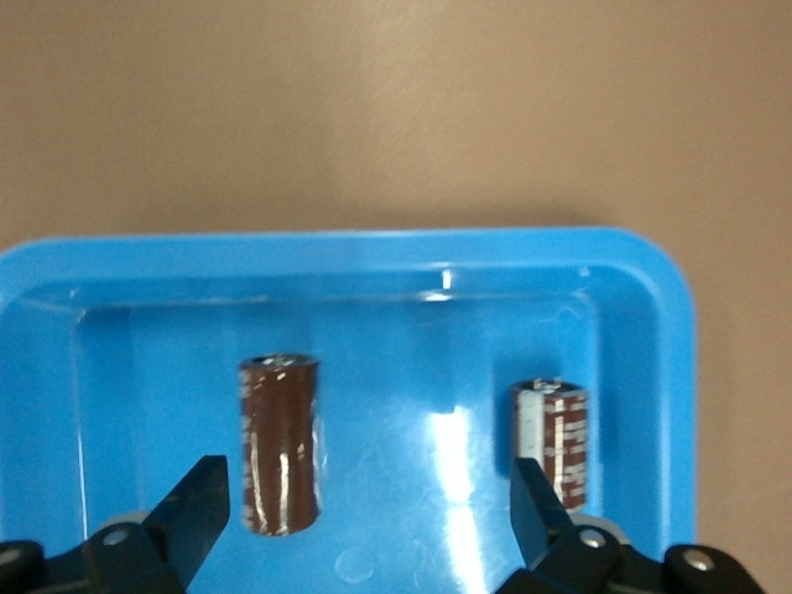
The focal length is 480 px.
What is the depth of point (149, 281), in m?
0.163
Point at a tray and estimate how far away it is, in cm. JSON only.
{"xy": [128, 333], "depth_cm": 18.9}
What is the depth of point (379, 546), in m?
0.202
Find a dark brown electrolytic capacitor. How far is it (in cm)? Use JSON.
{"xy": [279, 383], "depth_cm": 16.6}
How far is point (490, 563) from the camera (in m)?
0.206
